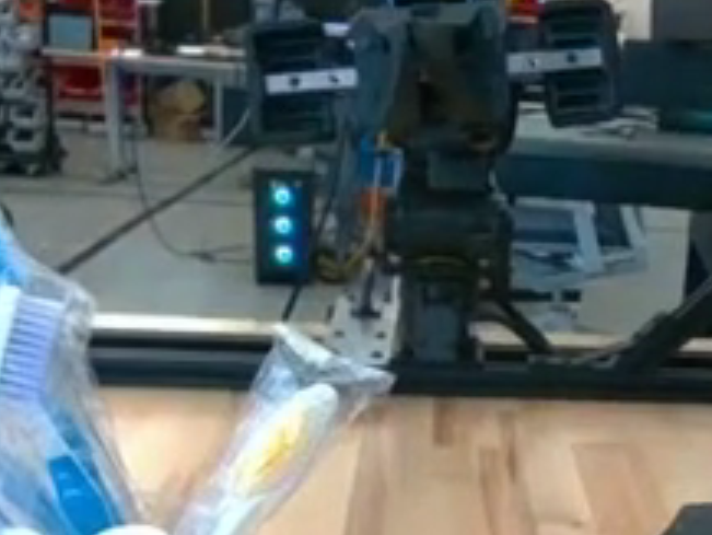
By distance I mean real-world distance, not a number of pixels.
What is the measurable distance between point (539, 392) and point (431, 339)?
0.08 metres

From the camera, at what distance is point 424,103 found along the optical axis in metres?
0.55

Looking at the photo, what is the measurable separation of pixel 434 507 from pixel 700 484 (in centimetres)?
15.6

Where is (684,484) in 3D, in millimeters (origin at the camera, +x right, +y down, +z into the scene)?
(186, 124, 585)

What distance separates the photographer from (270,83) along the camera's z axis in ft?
1.90

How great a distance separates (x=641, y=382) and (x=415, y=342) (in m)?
0.16

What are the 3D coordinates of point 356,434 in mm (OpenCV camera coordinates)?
(1, 103, 669)

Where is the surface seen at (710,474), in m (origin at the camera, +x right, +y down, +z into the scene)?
(0.208, 0.122, 0.600)

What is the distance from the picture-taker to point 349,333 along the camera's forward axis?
74.7 centimetres

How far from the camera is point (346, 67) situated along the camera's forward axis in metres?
0.57

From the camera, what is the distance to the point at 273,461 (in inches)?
9.78

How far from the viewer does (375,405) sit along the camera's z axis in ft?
2.37

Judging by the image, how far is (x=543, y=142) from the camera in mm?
1051

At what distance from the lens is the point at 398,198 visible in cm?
69.5

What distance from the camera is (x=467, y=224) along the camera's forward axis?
27.80 inches
